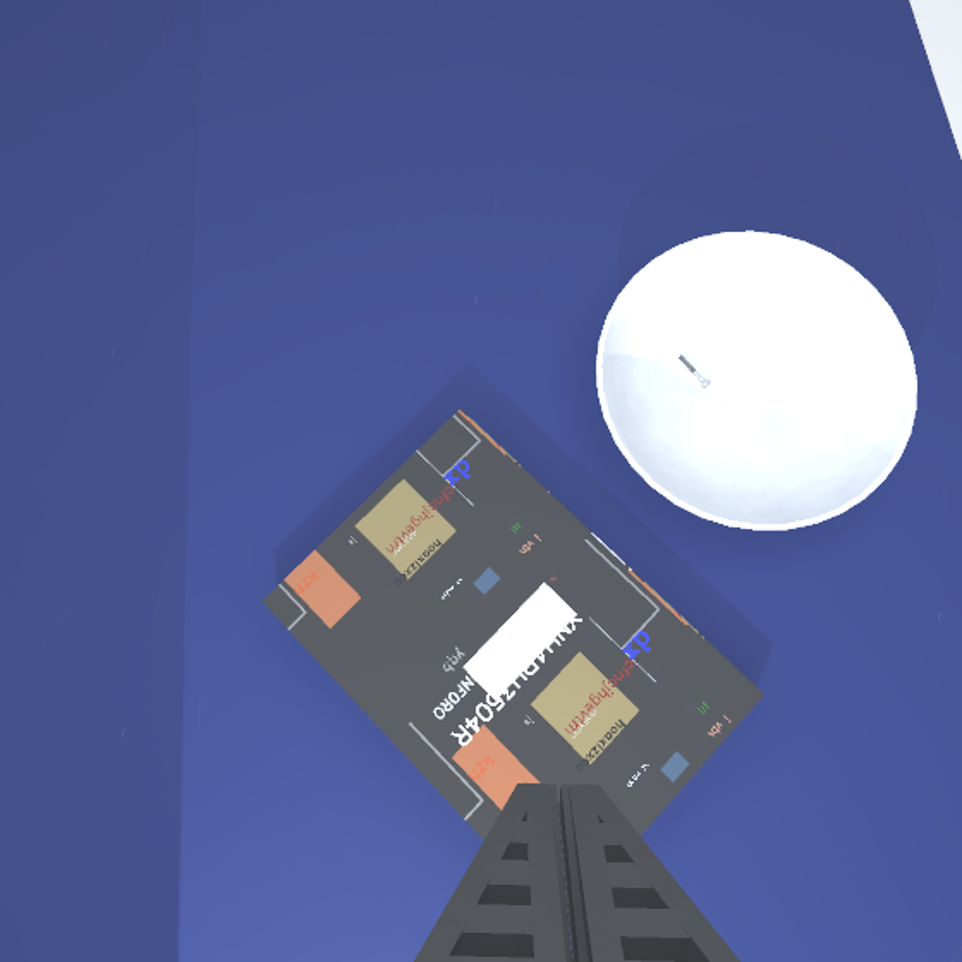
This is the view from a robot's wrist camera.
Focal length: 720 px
Question: Tell me how far into the scene the bowl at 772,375 sits, measured from the camera. I need it in meters.
Answer: It's about 0.426 meters away.

Question: How much left-right adjustment before the fingers are lined up with the bolt? I need it in meters.
Answer: Around 0.108 meters right.

Question: What distance is the surface at 780,507 from the robot's fingertips? I need it in meters.
Answer: 0.326 meters away.

Question: You're trying to reach the bowl. Move left or right?
Answer: Pretty sure it's right.

Question: Left or right of the claw is the surface at 406,607?
Answer: Left, judging by the image.

Question: How far in front of the end effector tip, along its axis, is the book? I need it in meters.
Answer: Approx. 0.240 meters.

Question: How far should I advance the hand so its fingertips are level with the bolt? I need it in meters.
Answer: I'd say 0.339 meters.

